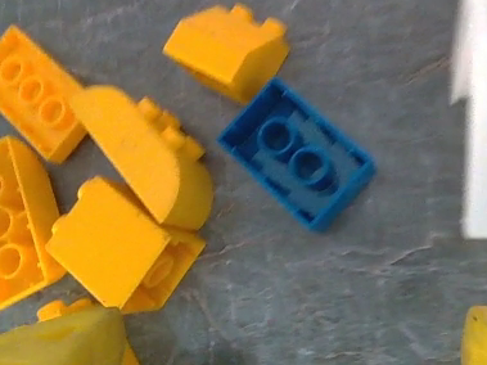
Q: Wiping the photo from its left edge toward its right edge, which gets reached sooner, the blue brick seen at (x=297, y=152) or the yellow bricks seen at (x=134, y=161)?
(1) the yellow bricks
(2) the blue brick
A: 1
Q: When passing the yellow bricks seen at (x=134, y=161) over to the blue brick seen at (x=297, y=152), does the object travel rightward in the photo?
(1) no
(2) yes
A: 2
